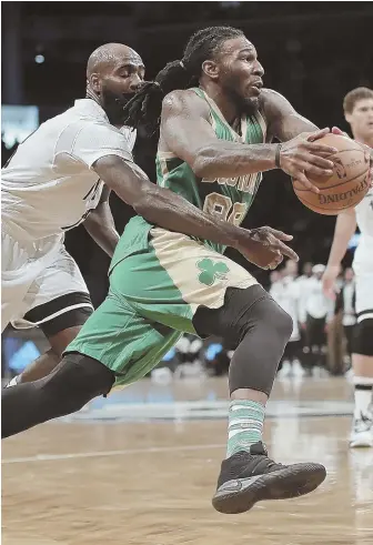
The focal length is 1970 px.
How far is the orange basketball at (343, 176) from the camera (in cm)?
628.5
